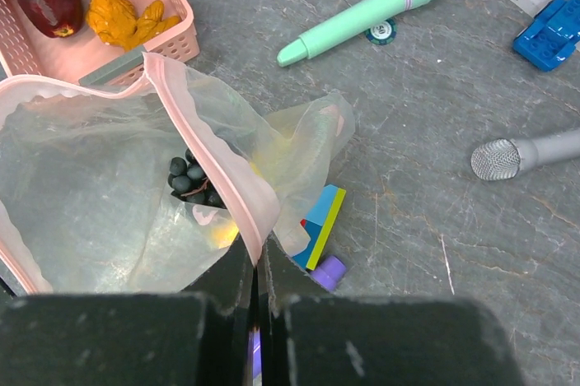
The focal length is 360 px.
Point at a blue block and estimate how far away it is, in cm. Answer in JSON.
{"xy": [563, 23], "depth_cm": 41.4}
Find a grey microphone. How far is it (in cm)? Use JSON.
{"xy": [505, 157], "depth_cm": 38.3}
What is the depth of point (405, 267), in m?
0.414
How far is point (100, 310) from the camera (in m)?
0.034
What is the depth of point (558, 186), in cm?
41.7
